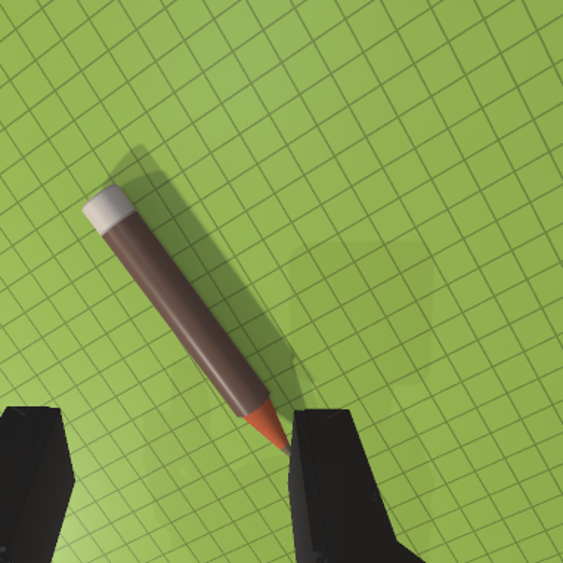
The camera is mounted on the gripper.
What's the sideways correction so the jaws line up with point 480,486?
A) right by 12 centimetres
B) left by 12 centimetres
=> A
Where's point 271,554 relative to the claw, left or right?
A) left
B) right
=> B
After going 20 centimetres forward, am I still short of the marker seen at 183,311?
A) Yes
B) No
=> B
